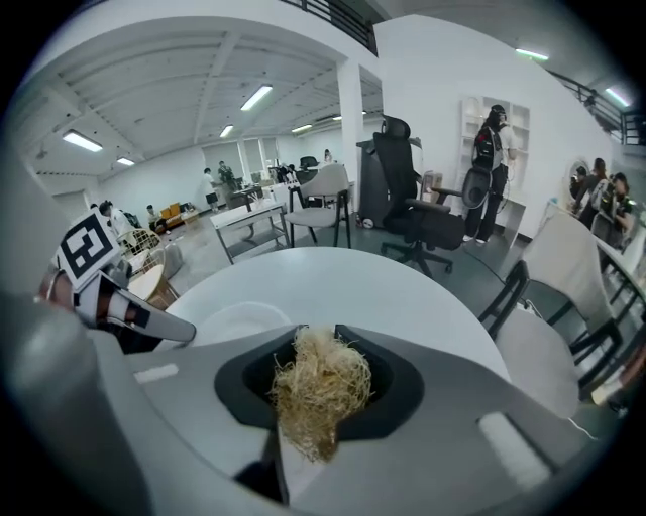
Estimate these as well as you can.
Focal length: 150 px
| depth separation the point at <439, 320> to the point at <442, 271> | 934 millimeters |
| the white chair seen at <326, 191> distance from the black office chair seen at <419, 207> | 732 millimeters |
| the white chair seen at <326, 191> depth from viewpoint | 1187 millimeters |
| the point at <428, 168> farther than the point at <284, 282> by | 1603 millimeters |
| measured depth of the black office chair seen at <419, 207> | 690 millimeters |
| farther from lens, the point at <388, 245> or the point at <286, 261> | The point at <388, 245> |
